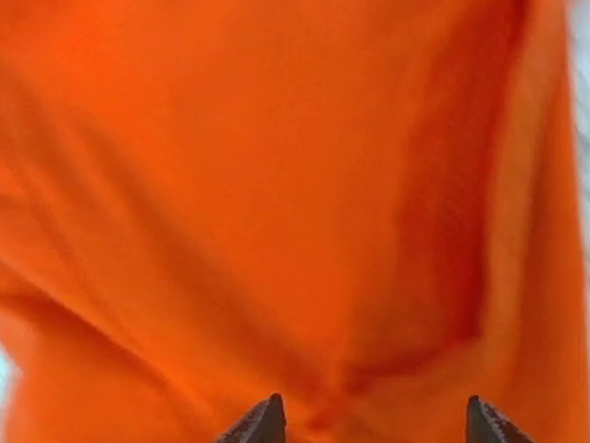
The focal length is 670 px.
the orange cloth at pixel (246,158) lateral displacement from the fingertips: 4 cm left
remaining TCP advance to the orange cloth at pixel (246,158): 8 cm
